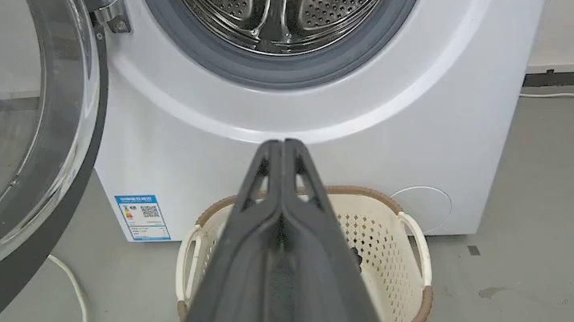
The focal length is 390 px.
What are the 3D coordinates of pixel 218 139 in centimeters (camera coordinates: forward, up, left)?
(55.3, 3.1, 9.7)

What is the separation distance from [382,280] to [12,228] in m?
0.473

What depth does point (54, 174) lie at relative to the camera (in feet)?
1.067

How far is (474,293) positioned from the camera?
61.1 centimetres

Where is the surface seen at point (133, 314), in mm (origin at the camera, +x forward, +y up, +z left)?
(625, -239, 238)

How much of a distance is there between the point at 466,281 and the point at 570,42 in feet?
2.496

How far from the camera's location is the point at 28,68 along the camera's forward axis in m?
0.326

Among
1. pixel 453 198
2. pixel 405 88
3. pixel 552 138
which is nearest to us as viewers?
pixel 405 88

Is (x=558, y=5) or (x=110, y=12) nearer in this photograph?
(x=110, y=12)

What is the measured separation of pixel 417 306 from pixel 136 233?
1.531ft

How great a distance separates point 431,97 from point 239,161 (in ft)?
0.919

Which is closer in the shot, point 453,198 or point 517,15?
point 517,15

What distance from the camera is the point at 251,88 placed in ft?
1.720

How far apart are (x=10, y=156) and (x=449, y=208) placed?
1.892 ft

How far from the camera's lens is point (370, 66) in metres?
0.494

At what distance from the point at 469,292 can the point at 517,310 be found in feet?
0.229

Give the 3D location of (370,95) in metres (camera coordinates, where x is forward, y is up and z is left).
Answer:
(0.517, 0.088, -0.112)

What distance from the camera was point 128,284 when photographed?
2.199 feet

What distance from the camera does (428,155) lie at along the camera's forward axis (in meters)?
0.555

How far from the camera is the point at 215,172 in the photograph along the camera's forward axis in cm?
59.1

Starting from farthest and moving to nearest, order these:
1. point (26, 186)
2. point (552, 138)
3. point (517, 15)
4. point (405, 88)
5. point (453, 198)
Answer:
point (552, 138) > point (453, 198) > point (405, 88) > point (517, 15) > point (26, 186)

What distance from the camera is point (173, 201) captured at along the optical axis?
0.634m
